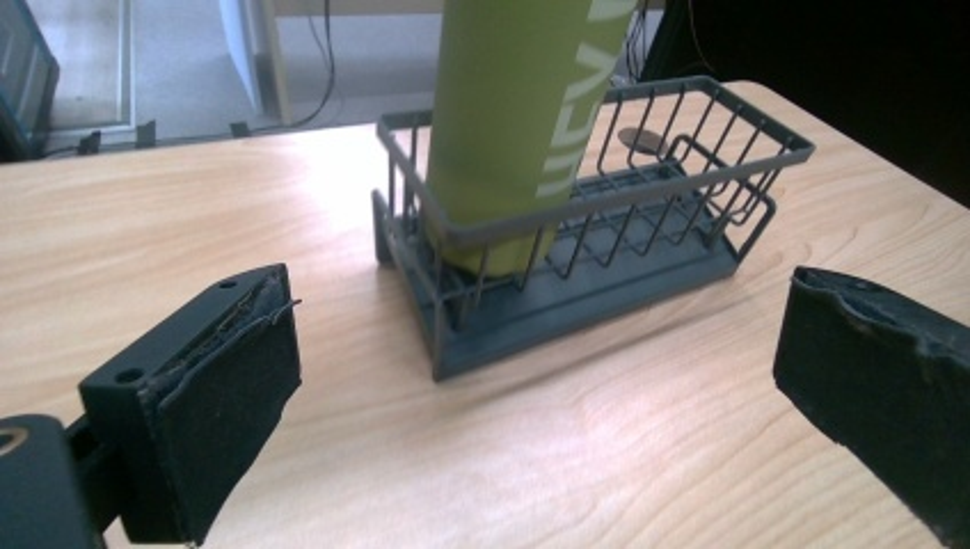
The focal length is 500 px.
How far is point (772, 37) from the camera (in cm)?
127.9
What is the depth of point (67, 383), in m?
0.23
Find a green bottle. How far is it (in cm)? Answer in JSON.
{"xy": [529, 51], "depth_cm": 17.0}
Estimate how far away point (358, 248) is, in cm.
32.1
